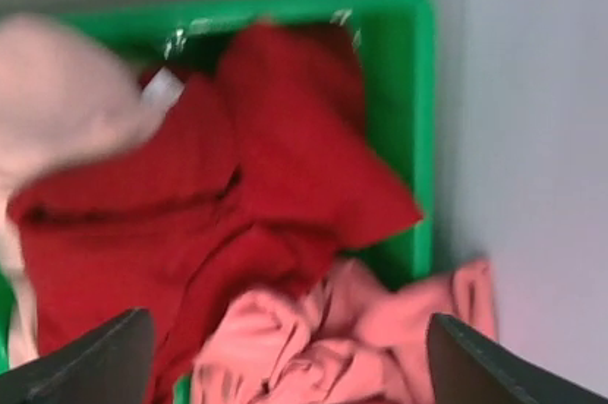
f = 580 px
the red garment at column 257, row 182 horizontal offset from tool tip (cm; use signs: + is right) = -1.7
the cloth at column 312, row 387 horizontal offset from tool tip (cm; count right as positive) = +1.2
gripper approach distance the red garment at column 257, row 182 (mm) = 124
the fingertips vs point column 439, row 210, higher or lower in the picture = lower
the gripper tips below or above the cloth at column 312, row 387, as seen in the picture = above
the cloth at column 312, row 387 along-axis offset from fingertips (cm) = 7.5
